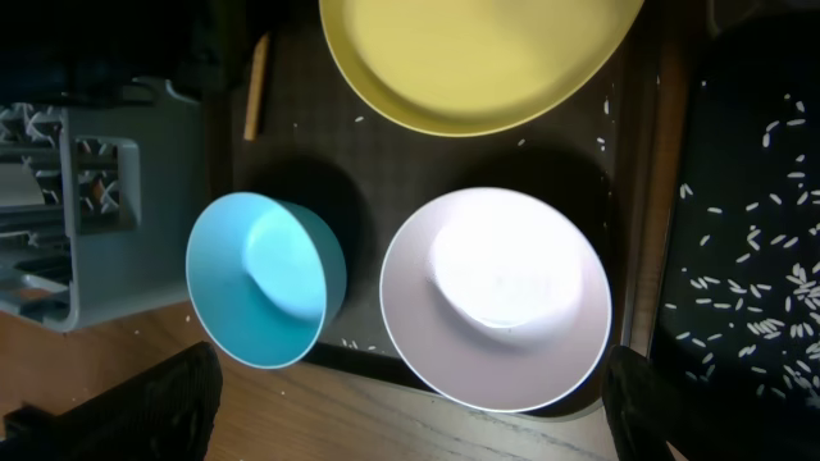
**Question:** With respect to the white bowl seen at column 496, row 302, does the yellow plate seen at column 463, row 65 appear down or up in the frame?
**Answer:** Up

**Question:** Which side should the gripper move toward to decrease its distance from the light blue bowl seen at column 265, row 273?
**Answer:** Left

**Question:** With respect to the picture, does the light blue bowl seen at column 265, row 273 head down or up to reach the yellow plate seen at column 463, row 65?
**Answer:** Up

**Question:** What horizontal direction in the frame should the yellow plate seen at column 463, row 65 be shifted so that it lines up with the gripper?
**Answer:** Left

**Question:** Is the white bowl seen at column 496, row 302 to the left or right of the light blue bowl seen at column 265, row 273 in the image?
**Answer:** Right

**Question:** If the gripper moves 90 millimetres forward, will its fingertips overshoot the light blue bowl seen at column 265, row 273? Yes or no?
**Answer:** No

